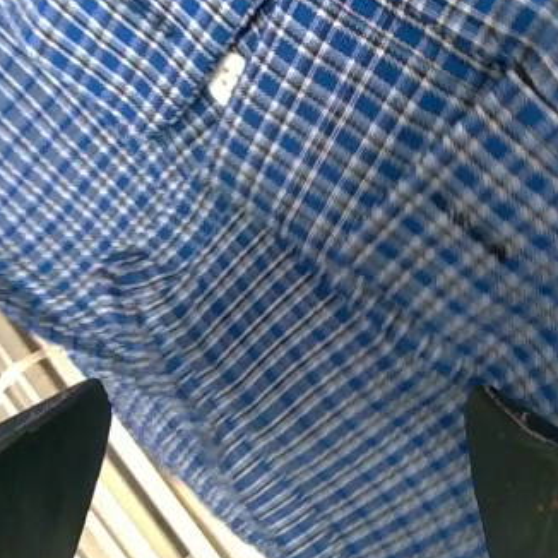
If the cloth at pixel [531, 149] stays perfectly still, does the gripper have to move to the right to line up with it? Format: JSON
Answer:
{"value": true}
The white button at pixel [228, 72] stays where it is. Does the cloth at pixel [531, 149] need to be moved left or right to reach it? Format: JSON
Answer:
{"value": "left"}
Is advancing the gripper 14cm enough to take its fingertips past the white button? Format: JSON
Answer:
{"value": true}
